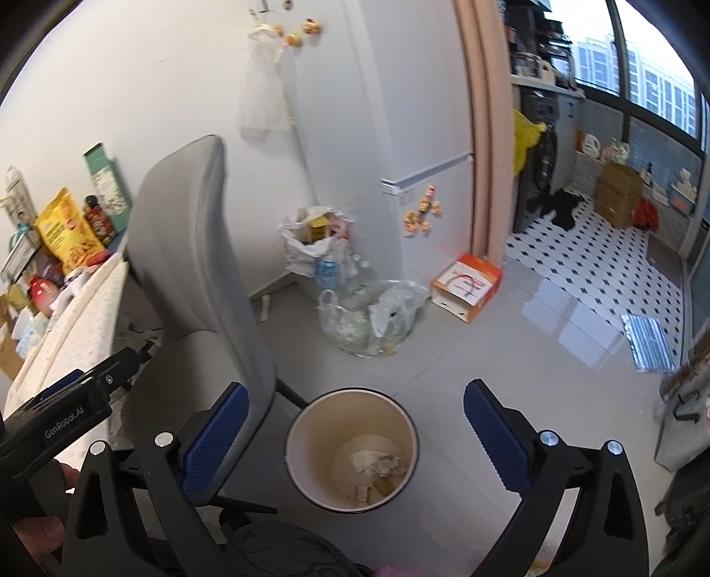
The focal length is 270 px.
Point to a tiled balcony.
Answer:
[590, 275]

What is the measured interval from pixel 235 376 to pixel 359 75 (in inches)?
32.02

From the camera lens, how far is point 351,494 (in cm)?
56.1

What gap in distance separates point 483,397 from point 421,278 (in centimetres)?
99.0

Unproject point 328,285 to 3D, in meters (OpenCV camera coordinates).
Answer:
(-0.098, -0.071, 0.991)

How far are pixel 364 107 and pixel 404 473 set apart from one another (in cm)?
95.4

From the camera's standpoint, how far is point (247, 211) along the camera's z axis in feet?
3.48

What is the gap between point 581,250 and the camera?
3.952ft

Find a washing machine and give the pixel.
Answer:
(538, 147)

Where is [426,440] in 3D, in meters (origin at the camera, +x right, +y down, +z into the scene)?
(0.231, 0.436, 0.780)

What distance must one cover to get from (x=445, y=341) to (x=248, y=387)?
0.78 meters

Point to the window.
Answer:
(639, 75)

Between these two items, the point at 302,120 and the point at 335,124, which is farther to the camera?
the point at 302,120

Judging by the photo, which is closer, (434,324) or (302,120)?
(302,120)

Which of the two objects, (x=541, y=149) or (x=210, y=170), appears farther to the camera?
(x=541, y=149)

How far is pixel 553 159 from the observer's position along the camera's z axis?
1.18 metres

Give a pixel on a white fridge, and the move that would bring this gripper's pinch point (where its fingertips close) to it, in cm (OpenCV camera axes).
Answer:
[417,132], offset (18.3, -54.3, 54.5)

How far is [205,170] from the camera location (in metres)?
0.33

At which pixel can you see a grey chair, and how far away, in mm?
(195, 266), 340 mm

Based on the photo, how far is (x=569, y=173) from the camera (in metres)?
1.62

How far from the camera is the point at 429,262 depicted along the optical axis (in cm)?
102.9

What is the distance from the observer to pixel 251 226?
110.8 cm
